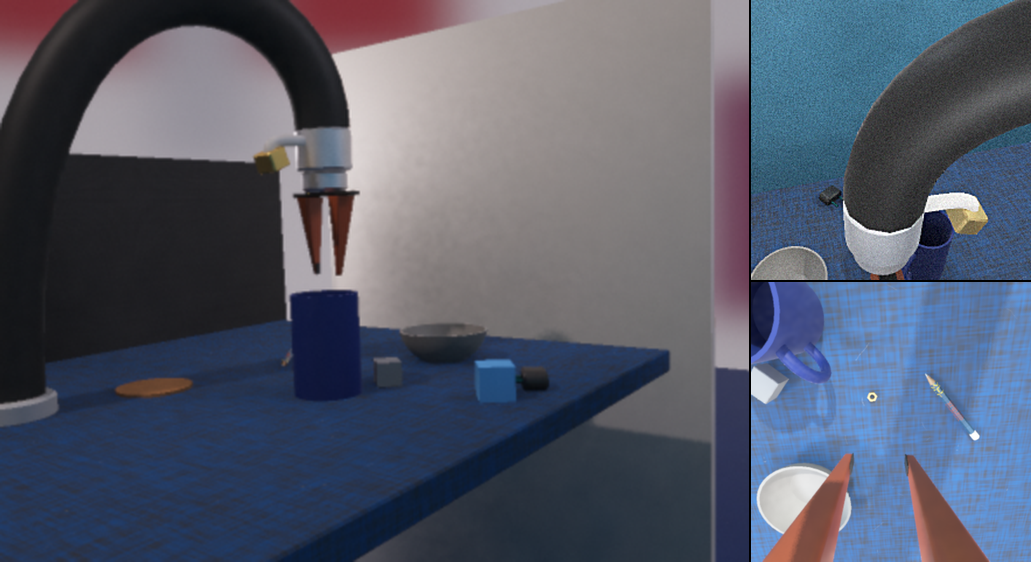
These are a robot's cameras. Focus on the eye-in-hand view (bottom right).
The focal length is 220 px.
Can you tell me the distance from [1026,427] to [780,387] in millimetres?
297

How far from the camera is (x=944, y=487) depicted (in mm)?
308

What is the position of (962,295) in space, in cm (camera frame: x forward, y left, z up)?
(22.1, -7.1, 12.6)

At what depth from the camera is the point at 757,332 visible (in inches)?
8.32

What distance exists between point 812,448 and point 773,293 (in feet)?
0.637

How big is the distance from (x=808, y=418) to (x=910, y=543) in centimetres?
25.5

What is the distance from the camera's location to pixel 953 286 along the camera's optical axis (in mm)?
218

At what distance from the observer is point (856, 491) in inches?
11.93

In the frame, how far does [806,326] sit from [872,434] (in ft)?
0.475

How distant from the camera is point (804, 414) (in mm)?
256

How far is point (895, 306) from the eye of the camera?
22.0 cm

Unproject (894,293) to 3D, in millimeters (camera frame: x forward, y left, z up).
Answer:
(216, -3, 128)

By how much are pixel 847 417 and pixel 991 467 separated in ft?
0.665

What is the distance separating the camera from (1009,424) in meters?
0.278

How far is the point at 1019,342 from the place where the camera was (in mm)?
242

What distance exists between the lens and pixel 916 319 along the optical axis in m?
0.226

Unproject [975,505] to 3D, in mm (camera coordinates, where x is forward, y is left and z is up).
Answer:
(323, -122, -122)
